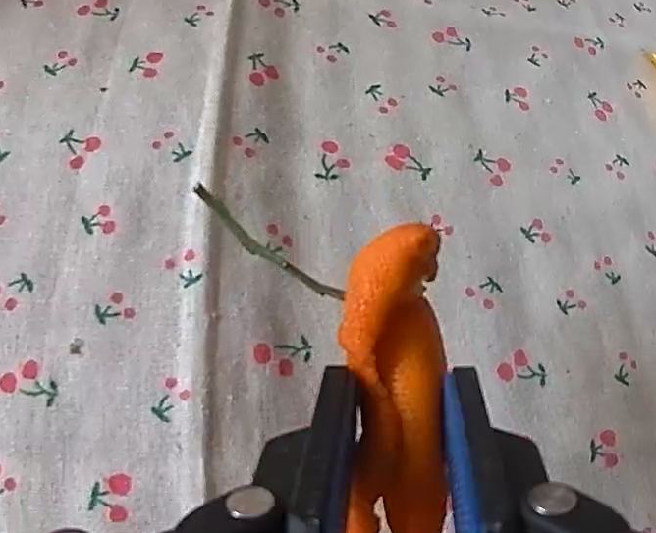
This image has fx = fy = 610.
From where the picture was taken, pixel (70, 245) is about eighteen centimetres away.
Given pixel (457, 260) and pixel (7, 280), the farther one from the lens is pixel (457, 260).
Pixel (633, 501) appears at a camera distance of eighteen centimetres.
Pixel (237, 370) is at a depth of seventeen centimetres.
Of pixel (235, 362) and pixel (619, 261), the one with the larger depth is pixel (619, 261).
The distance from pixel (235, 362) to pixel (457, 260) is eight centimetres.
